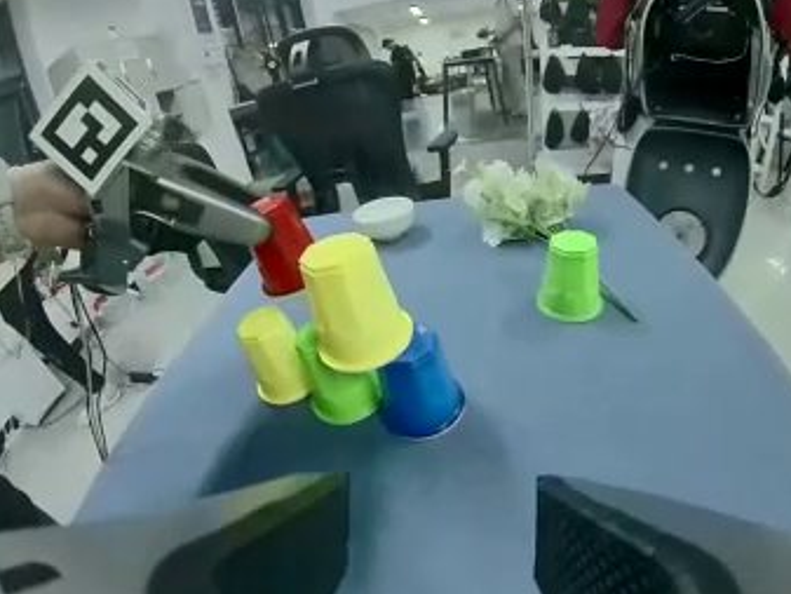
the blue cup physical width (mm): 60
the blue cup depth value (mm): 263
